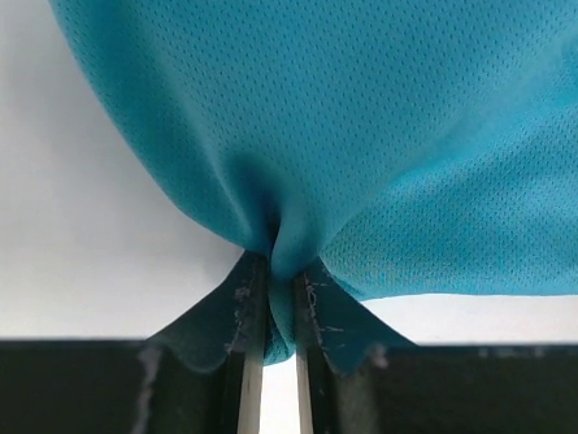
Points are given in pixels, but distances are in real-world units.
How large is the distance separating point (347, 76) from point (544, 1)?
4.7 cm

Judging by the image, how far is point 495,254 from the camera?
0.141 metres

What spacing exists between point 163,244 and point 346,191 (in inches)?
2.18

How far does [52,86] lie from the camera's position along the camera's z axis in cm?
11.8

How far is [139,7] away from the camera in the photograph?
105mm

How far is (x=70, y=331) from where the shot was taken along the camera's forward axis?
14.7 centimetres

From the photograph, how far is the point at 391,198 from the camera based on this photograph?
0.433 ft

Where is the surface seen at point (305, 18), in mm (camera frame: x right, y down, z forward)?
(3, -44, 107)

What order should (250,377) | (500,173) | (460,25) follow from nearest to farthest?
(250,377) < (460,25) < (500,173)

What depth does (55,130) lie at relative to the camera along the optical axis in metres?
0.122

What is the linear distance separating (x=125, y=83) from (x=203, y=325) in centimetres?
6.2

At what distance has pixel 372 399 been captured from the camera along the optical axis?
3.4 centimetres

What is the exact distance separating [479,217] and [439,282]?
0.88 inches

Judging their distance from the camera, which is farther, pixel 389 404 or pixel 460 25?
pixel 460 25

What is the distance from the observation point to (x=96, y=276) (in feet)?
0.464

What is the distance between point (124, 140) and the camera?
0.415ft

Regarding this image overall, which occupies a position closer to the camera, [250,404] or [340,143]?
[250,404]

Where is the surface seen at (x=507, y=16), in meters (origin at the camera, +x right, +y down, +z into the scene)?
(0.048, -0.045, 0.108)

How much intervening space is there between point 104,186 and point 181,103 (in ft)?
0.113

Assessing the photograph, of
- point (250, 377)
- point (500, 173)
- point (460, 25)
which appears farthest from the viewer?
point (500, 173)

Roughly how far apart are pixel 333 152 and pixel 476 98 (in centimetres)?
3.6

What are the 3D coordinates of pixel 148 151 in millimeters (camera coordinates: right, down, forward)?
(-35, -16, 120)

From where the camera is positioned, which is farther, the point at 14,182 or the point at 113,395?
the point at 14,182
